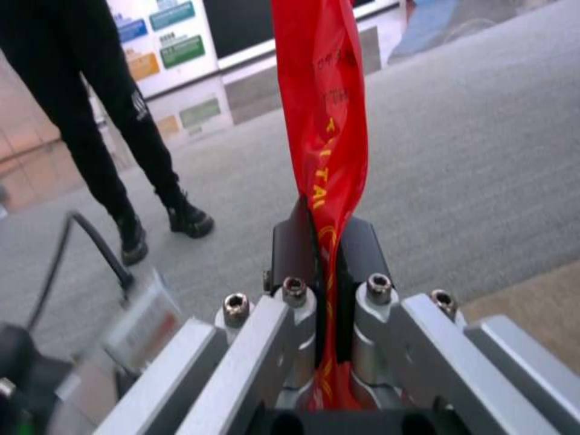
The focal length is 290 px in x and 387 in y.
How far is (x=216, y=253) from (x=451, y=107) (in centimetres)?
126.6

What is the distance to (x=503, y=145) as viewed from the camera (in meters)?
1.06

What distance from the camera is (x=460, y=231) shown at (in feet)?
2.64

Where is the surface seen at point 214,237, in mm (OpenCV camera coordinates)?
(-313, 64, 1195)

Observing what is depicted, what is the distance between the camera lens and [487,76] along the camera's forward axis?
5.386ft

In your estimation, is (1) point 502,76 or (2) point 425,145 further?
(1) point 502,76

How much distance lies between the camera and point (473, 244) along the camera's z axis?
0.76 metres

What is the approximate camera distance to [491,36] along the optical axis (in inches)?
89.59

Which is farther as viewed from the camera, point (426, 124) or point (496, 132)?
point (426, 124)

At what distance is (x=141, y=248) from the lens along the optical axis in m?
1.22

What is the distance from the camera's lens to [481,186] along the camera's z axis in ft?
3.02

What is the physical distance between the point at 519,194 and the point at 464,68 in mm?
1322

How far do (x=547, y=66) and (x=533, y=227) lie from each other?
121.5cm

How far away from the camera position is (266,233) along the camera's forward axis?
3.619ft

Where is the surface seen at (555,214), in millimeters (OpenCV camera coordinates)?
(687, -6, 744)

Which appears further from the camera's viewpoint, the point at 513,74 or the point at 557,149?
the point at 513,74

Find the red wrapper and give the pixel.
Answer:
(324,138)

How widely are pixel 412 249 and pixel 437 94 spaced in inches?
45.66
